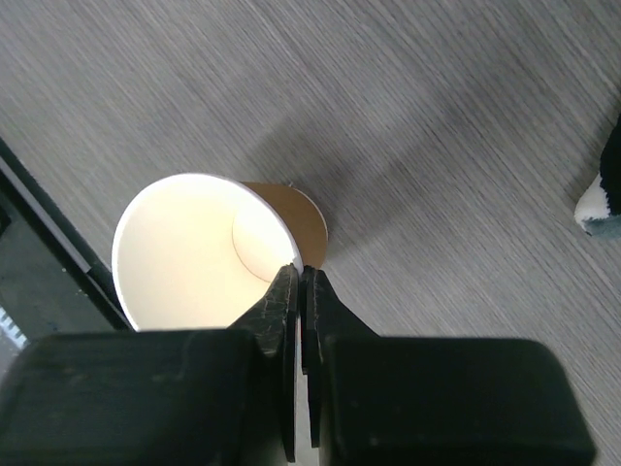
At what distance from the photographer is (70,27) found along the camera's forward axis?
25.5 cm

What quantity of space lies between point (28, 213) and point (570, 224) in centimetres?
40.5

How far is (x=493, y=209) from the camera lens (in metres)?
0.20

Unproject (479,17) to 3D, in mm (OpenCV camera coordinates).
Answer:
(81, -104, 182)

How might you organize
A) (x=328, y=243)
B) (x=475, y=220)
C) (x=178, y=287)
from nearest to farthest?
(x=178, y=287) < (x=475, y=220) < (x=328, y=243)

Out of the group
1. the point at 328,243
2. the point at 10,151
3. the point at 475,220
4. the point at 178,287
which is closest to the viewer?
the point at 178,287

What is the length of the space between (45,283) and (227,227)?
0.23 m

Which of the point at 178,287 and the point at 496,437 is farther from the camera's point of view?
the point at 178,287

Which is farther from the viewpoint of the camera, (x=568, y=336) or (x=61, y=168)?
(x=61, y=168)

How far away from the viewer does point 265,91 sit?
0.23 m

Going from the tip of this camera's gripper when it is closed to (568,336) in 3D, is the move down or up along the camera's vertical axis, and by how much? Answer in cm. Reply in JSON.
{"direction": "down", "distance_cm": 4.0}

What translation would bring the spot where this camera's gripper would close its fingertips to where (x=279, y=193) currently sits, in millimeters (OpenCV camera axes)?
(-14, -38, 46)

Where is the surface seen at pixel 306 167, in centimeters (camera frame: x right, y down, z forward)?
(-0.4, -4.0, 23.2)

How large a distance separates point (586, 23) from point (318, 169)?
0.476 ft

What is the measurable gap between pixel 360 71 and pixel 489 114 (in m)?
0.07

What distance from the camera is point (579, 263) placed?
0.20 metres

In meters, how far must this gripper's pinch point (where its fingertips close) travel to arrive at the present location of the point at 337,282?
0.10

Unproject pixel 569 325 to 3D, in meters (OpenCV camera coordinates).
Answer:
(0.144, 0.052, 0.210)

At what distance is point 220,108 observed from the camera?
23.8 cm

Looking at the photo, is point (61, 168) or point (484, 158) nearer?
point (484, 158)

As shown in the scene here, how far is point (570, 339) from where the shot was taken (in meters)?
0.21

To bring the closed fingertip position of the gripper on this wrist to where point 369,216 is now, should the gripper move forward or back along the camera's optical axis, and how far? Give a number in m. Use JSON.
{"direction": "forward", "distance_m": 0.079}

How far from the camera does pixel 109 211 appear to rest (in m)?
0.29

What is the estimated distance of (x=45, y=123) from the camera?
28.6 centimetres

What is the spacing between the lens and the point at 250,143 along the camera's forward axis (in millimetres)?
238

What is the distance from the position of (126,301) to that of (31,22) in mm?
232

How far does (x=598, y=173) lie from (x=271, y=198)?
16.0 centimetres
